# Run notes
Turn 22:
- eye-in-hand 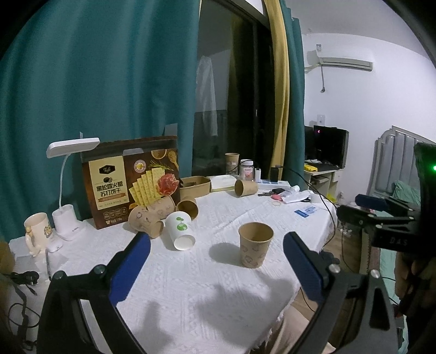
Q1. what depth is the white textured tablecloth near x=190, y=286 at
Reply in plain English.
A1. The white textured tablecloth near x=190, y=286 is at a depth of 28.5cm.

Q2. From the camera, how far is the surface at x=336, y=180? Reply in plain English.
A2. The depth of the surface at x=336, y=180 is 156.2cm.

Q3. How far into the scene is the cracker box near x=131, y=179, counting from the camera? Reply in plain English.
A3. The estimated depth of the cracker box near x=131, y=179 from the camera is 48.0cm.

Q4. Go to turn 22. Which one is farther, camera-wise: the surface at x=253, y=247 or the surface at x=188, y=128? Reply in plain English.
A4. For the surface at x=253, y=247 versus the surface at x=188, y=128, the deeper object is the surface at x=188, y=128.

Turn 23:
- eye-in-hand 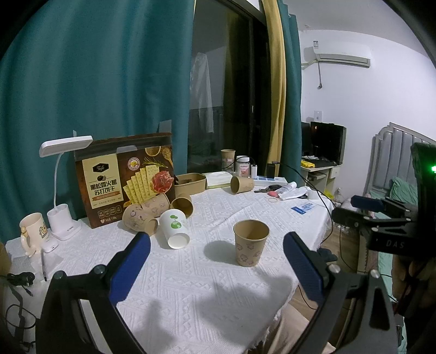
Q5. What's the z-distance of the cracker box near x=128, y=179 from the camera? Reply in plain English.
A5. From where the picture was taken, the cracker box near x=128, y=179 is about 47.4cm away.

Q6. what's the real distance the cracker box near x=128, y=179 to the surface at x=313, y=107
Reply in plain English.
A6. Measured in 3D, the distance from the cracker box near x=128, y=179 to the surface at x=313, y=107 is 233.1cm.

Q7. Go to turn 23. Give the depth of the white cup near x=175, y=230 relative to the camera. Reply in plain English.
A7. Looking through the camera, the white cup near x=175, y=230 is about 36.7cm away.

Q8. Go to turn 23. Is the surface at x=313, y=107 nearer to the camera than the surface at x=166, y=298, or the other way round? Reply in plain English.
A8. Measured from the camera, the closer of the surface at x=166, y=298 and the surface at x=313, y=107 is the surface at x=166, y=298.

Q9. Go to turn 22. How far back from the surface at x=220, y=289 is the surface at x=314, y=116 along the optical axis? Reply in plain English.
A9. The depth gap between the surface at x=220, y=289 and the farther surface at x=314, y=116 is 157.0cm.

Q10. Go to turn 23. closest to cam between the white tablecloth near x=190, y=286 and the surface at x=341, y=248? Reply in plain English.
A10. Measured from the camera, the closer of the white tablecloth near x=190, y=286 and the surface at x=341, y=248 is the white tablecloth near x=190, y=286.

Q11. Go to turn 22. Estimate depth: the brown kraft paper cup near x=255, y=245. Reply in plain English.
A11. In camera coordinates, the brown kraft paper cup near x=255, y=245 has a depth of 30.2cm.

